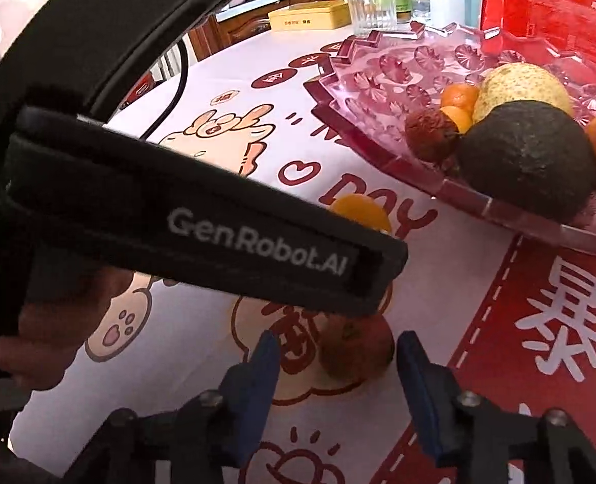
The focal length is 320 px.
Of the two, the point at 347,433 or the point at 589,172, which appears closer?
the point at 589,172

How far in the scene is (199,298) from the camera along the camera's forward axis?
17.4 cm

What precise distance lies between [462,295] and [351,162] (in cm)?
12.4

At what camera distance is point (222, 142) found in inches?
11.07

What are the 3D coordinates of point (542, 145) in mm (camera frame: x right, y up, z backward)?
(88, 38, -85)

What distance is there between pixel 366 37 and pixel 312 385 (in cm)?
24.6

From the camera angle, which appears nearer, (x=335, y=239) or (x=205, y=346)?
(x=335, y=239)

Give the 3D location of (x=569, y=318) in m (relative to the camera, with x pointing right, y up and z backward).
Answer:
(0.134, -0.037, -0.109)

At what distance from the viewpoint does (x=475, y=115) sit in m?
0.16

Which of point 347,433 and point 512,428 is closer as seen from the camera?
point 512,428

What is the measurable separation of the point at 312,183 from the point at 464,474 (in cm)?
19.0

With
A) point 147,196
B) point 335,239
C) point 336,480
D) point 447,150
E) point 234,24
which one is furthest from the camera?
point 234,24

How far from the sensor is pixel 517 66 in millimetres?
124

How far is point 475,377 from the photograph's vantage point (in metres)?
0.11

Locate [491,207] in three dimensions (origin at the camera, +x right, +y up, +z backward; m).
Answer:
(0.056, 0.011, -0.078)

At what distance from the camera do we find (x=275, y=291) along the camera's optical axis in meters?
0.06

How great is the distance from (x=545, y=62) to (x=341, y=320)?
29.4cm

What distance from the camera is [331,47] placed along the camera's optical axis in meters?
0.41

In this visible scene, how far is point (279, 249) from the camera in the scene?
0.193ft

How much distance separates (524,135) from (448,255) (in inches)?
3.08

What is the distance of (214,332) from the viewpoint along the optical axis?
6.20 inches

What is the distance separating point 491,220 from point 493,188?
4.1cm

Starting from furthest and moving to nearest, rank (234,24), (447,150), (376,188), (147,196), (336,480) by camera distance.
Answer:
1. (234,24)
2. (376,188)
3. (447,150)
4. (336,480)
5. (147,196)
